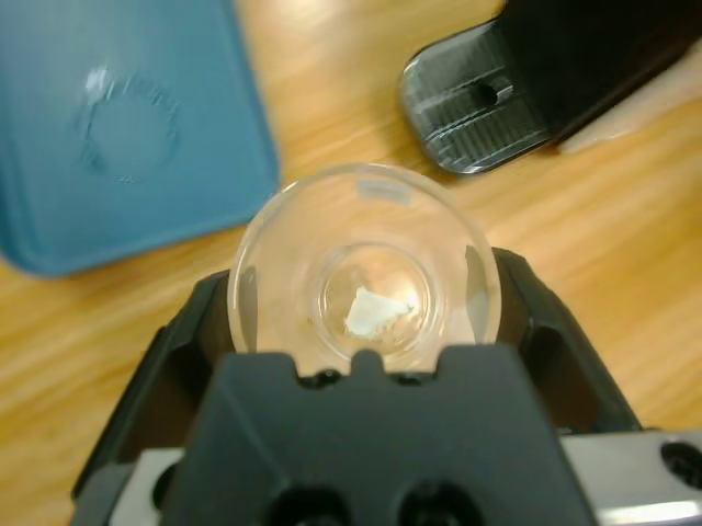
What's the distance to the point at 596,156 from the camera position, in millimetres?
233

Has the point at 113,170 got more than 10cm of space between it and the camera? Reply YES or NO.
YES

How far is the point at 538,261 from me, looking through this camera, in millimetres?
224

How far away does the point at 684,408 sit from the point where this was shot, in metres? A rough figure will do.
0.23

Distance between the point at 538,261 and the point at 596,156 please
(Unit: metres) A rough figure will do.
0.09

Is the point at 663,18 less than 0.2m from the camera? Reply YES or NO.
YES

